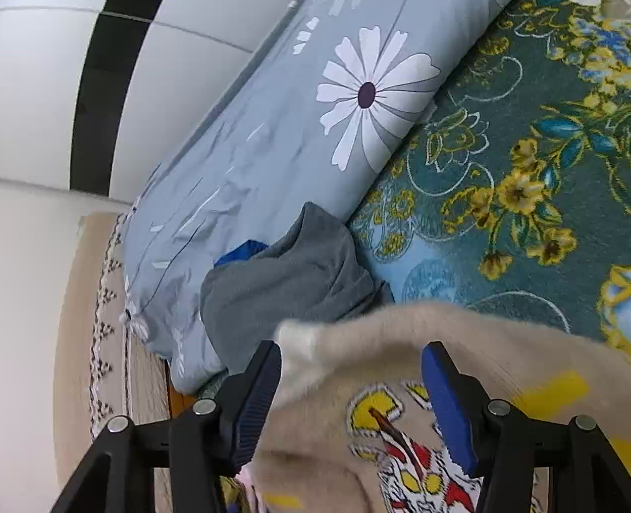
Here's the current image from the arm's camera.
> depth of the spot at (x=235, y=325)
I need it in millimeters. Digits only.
419
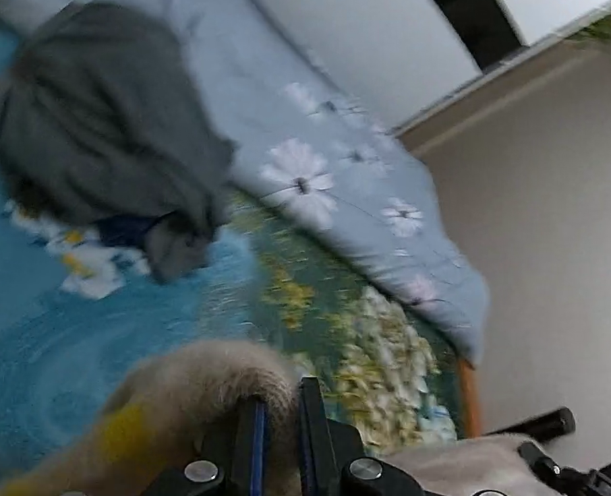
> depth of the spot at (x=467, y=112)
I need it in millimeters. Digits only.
3131
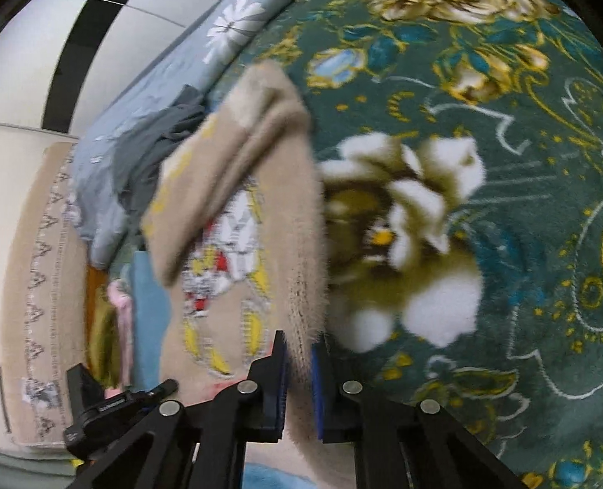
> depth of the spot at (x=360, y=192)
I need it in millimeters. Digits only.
174
